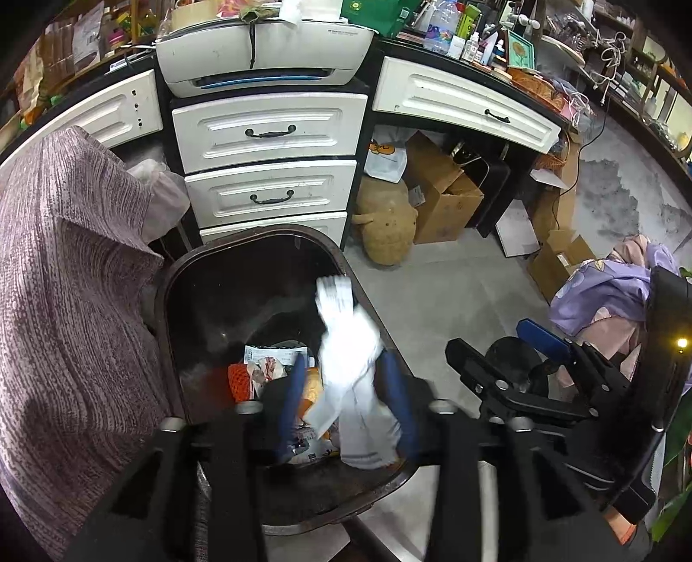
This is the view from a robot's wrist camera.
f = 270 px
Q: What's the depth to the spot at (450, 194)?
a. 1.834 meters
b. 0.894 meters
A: b. 0.894 meters
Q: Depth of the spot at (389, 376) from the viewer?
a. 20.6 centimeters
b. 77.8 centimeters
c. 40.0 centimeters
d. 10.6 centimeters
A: d. 10.6 centimeters
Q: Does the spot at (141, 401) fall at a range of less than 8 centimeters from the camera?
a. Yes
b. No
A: b. No
